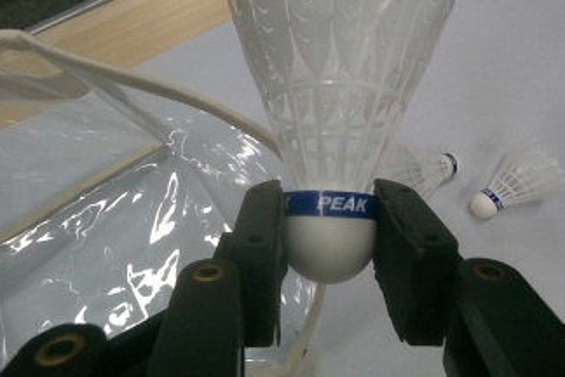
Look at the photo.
Am I right that the white shuttlecock seen at [529, 178] is wider than 3cm? Yes
Tell me the distance from the viewpoint to the white shuttlecock seen at [529, 178]. 35.3cm
